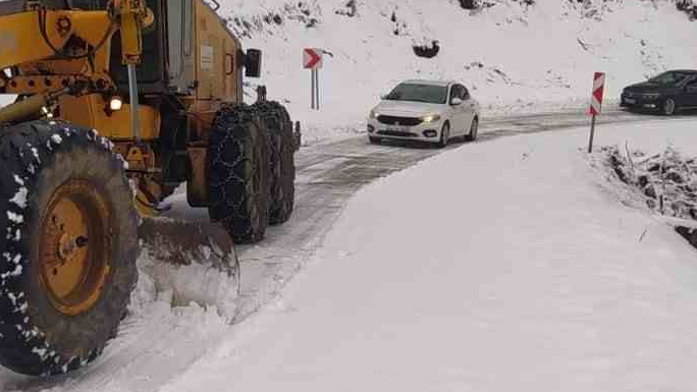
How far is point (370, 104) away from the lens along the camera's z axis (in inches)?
1047

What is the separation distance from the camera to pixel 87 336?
479 cm

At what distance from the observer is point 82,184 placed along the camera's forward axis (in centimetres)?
485

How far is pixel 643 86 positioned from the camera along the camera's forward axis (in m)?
28.4

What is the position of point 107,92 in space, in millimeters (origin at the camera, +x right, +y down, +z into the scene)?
(-1967, -851, 7079)

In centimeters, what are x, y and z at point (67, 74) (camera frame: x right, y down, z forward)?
(-221, -96, 683)

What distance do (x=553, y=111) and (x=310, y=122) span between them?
10.1 meters

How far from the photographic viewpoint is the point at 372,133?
19.1 metres

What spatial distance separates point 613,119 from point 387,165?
1307 cm

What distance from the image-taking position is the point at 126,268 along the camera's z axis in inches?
201

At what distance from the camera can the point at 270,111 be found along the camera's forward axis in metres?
9.43

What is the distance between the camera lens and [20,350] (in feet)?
14.3

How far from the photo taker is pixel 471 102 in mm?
20644

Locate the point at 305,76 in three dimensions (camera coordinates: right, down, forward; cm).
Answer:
(-135, -370, 2695)
